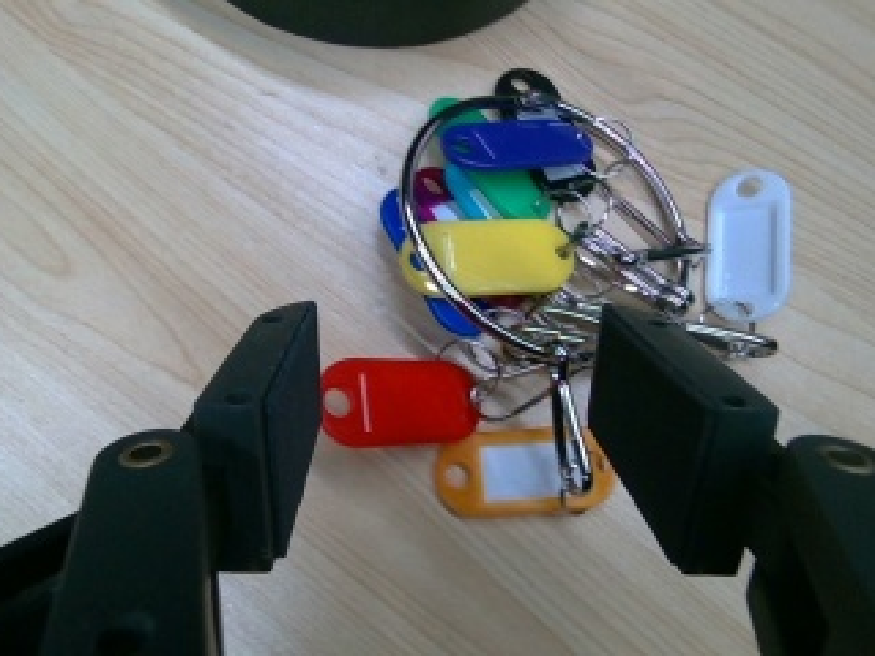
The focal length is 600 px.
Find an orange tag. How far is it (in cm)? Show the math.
Position in the image: (523, 474)
Opposite edges: (521, 431), (525, 515)
Apparent size = sqrt((525 - 521)**2 + (515 - 431)**2) = 84 px
Real size ~ 2.2 cm
Depth = focal length * real size / apparent size = 600 * 2.2 / 84 = 15.7 cm
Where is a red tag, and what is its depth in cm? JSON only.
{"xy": [400, 400], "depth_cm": 14.7}
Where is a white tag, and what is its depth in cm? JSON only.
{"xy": [747, 239], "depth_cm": 17.4}
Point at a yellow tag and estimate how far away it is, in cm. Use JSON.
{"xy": [493, 255], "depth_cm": 15.8}
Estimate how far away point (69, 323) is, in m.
0.158
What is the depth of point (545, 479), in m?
0.157
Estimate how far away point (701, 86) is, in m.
0.197
